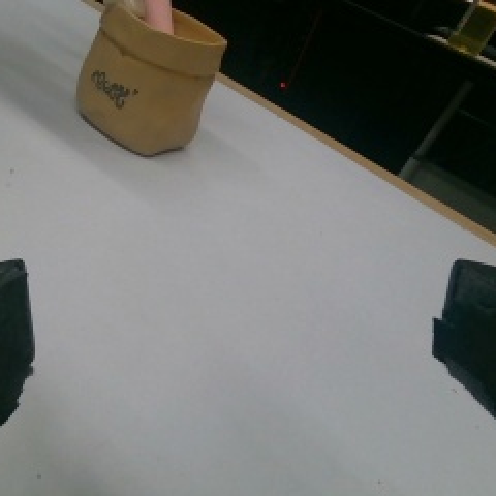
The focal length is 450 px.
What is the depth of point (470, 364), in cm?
8.3
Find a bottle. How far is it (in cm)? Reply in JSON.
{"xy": [482, 25], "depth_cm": 104.9}
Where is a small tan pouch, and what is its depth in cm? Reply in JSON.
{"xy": [147, 73], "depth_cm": 25.9}
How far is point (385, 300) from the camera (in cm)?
25.2
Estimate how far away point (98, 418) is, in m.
0.144
